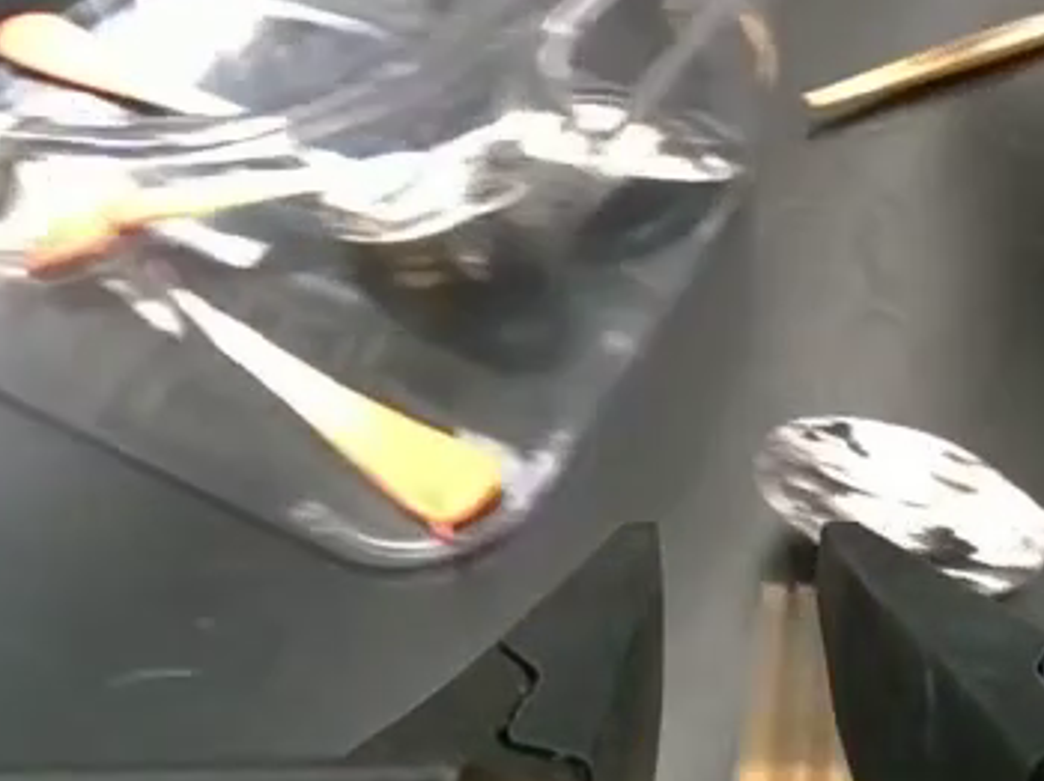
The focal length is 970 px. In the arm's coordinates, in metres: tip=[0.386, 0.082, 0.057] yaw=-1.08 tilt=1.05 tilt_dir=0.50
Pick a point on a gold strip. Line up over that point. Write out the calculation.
Gold strip: pixel (780, 761)
Going straight down, the gripper lands at: (729, 751)
Gap right in the image ≈ 0.008 m
Gap up in the image ≈ -0.002 m
Image right, in the arm's axes = (cos(yaw), sin(yaw)) = (cos(-1.08), sin(-1.08)) = (0.471, -0.882)
Image up, in the arm's axes = (-sin(yaw), cos(yaw)) = (0.882, 0.471)
Move = gap right × image right + gap up × image up = 0.008 × (0.471, -0.882) + (-0.002) × (0.882, 0.471) = (0.002, -0.008) m
New position = tip + move = (0.386, 0.082) + (0.002, -0.008) = (0.388, 0.074) m
Distance to move = √(0.002² + (-0.008)²) = 0.008 m
Lined up before the move (within 0.02 m)? 0.008 < 0.02, so yes
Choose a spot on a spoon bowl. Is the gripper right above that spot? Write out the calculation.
Spoon bowl: pixel (884, 487)
Going straight down, the gripper lands at: (729, 751)
Gap right in the image ≈ 0.028 m
Gap up in the image ≈ 0.038 m
Image right, in the arm's axes = (cos(yaw), sin(yaw)) = (cos(-1.08), sin(-1.08)) = (0.471, -0.882)
Image up, in the arm's axes = (-sin(yaw), cos(yaw)) = (0.882, 0.471)
Move = gap right × image right + gap up × image up = 0.028 × (0.471, -0.882) + 0.038 × (0.882, 0.471) = (0.047, -0.007) m
New position = tip + move = (0.386, 0.082) + (0.047, -0.007) = (0.433, 0.075) m
Distance to move = √(0.047² + (-0.007)²) = 0.048 m
Lined up (within 0.02 m)? 0.048 ≥ 0.02, so no
